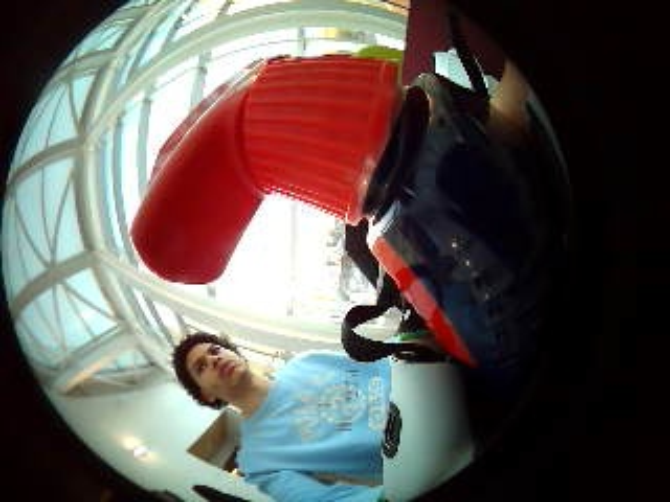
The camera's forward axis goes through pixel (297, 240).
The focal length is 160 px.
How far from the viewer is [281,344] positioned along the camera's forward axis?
4.232 feet
